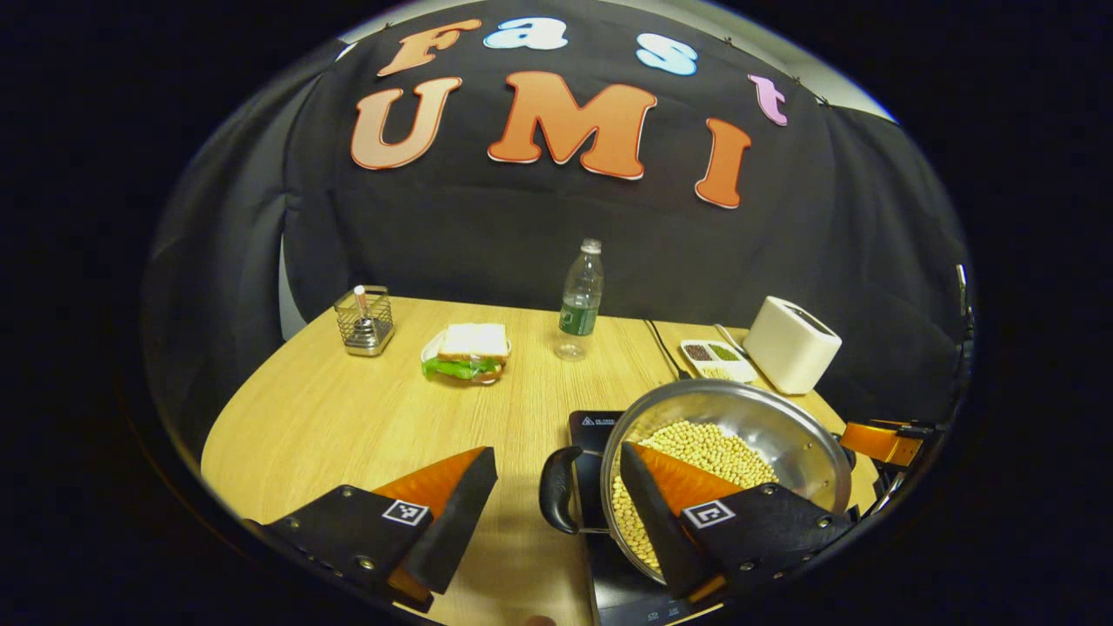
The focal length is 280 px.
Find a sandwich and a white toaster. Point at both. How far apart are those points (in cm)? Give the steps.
Sandwich: pixel (473, 350), depth: about 41.0 cm
White toaster: pixel (789, 344), depth: about 39.6 cm
Difference across the image: about 58.0 cm
Depth difference = 41.0 - 39.6 = 1.4 cm
Straight-line distance = sqrt(difference across the image^2 + depth difference^2) = sqrt(58.0^2 + 1.4^2) = 58.0 cm
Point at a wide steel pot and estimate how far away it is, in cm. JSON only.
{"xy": [767, 436], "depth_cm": 23.9}
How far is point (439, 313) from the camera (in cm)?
59.0
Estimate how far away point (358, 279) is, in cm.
69.6
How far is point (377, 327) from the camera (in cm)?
41.8
